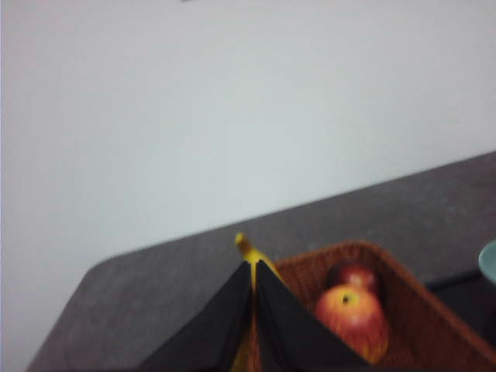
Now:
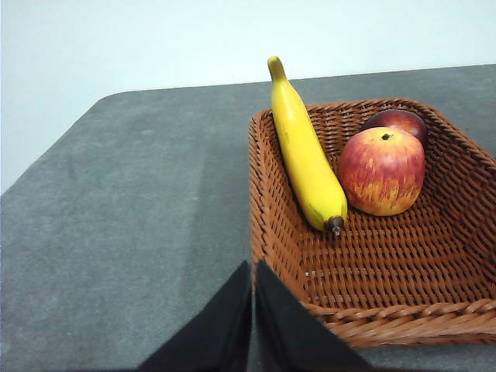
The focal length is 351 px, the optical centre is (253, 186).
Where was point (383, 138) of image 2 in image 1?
[343, 301]
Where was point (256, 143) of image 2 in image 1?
hidden
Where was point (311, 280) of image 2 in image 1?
out of view
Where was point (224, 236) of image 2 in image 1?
out of view
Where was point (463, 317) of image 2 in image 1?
out of view
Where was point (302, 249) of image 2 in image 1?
out of view
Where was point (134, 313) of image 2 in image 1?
out of view
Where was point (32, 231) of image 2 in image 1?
out of view
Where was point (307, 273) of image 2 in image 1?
out of view
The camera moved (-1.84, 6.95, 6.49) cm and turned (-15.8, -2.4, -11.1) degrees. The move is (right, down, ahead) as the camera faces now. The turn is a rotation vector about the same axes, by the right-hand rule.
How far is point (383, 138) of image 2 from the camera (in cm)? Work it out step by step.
In image 1: (343, 301)
Lens distortion: small
Without the rotation = (343, 301) rotated by (15.8, 2.4, 11.1) degrees = (340, 217)
Shift in y = 217 - 138 = 79 px
Pixels from centre = 217 - 186 = 31 px
Depth = (focal length × move down - pixels from centre × move ahead) / shift = (351 × 6.95 - 31 × 6.49) / 79 = (2439.45 - 201.19) / 79 = 2238.26 / 79 = 28.3 cm
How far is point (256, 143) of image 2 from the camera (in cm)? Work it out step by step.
In image 1: hidden, so can't triangulate
Depth ≈ 32.5 cm
